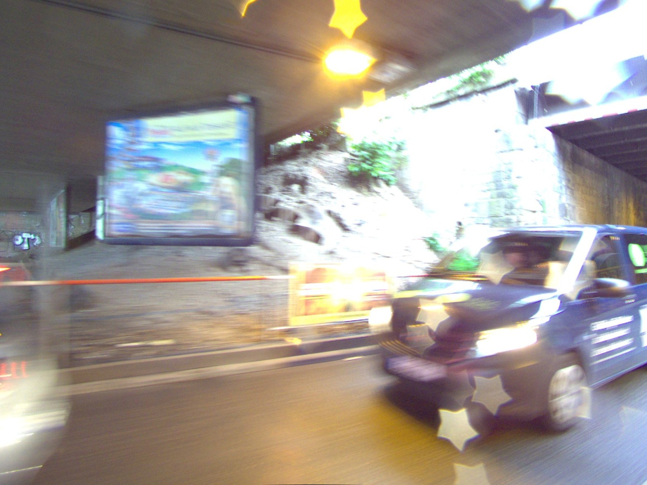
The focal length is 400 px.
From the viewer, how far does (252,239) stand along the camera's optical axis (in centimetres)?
789

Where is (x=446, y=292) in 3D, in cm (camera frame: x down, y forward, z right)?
(47, 393, 120)

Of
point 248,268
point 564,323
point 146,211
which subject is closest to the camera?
point 564,323

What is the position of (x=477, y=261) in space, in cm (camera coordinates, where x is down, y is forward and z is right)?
(26, 572, 218)

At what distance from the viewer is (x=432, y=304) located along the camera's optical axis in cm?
375

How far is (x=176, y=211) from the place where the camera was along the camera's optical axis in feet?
27.8

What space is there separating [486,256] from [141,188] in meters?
7.22

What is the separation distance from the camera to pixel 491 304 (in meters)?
3.55

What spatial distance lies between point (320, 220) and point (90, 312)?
225 inches

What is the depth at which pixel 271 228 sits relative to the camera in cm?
1003

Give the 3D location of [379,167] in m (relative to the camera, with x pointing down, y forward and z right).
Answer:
(-2.19, 12.19, 1.69)

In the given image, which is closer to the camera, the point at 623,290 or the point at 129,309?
the point at 623,290

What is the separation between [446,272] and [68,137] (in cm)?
1192

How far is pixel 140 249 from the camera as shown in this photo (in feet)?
33.0

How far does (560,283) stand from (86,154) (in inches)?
603

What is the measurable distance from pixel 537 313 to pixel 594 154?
1314 centimetres

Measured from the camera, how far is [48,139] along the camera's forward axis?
11.9 meters

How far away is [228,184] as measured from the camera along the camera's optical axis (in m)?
8.06

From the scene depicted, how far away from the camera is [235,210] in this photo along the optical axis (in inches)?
316

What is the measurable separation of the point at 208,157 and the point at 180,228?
1585 millimetres

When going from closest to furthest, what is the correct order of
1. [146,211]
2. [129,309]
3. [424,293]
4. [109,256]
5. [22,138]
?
1. [424,293]
2. [129,309]
3. [146,211]
4. [109,256]
5. [22,138]

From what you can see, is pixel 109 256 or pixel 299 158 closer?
pixel 109 256

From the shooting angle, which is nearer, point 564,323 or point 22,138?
point 564,323
